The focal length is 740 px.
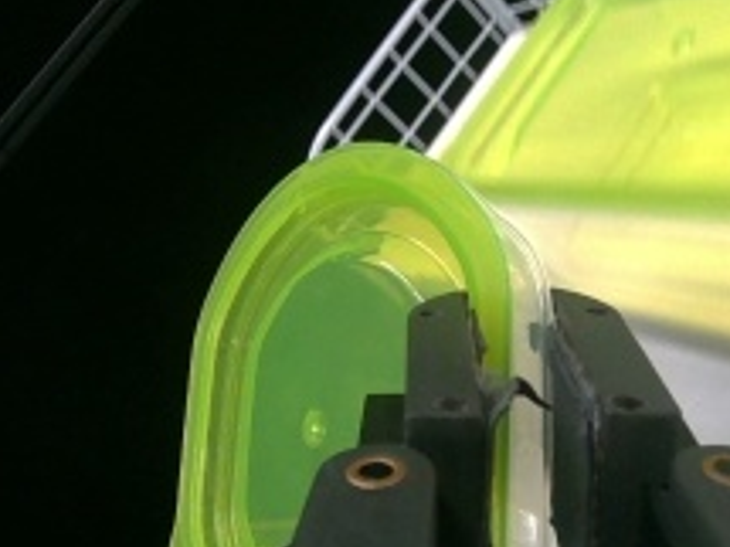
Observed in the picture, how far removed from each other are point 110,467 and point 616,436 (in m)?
1.224

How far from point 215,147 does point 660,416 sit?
115.0cm

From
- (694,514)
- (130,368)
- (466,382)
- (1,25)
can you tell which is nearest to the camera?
(694,514)

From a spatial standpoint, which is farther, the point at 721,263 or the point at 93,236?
the point at 93,236

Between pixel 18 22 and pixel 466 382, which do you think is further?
pixel 18 22

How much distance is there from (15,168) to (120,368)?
32.3cm

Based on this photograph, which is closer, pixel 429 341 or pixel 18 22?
pixel 429 341

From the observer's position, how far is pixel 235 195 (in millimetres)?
1199

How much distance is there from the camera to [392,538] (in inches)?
2.44

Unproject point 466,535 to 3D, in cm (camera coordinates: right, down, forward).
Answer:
(1.1, 2.9, 7.9)

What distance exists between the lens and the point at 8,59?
42.33 inches

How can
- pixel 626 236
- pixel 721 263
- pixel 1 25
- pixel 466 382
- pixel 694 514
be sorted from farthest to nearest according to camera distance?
1. pixel 1 25
2. pixel 626 236
3. pixel 721 263
4. pixel 466 382
5. pixel 694 514

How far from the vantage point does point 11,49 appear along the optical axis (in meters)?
1.075

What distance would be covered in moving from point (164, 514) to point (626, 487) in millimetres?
1270

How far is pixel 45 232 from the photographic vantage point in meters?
1.102

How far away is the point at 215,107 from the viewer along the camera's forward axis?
116.7cm

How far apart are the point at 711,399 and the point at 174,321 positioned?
941 millimetres

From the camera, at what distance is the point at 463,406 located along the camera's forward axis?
8.0 centimetres

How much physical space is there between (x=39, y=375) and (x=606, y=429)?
117.0cm

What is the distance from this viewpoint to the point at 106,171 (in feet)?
3.679

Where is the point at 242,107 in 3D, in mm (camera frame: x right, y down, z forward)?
(-185, -256, 1183)

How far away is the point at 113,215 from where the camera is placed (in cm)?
113.4

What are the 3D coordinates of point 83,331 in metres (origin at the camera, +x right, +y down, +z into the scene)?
(-0.414, 0.087, 1.141)
